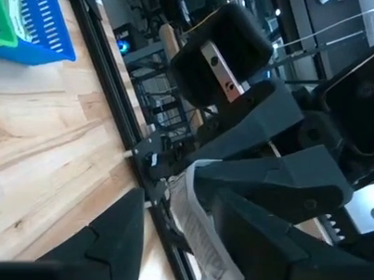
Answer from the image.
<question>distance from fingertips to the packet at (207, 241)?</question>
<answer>17mm</answer>
